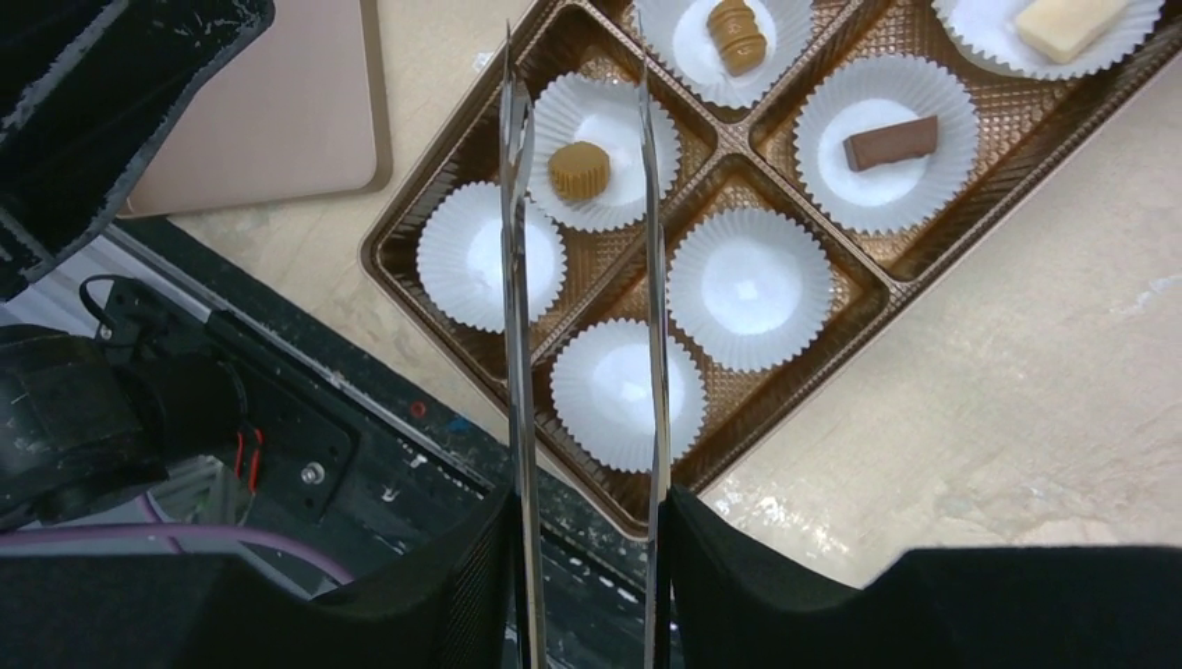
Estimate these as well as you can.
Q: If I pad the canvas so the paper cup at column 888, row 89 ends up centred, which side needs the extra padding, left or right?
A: Right.
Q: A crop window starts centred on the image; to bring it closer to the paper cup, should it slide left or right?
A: Right.
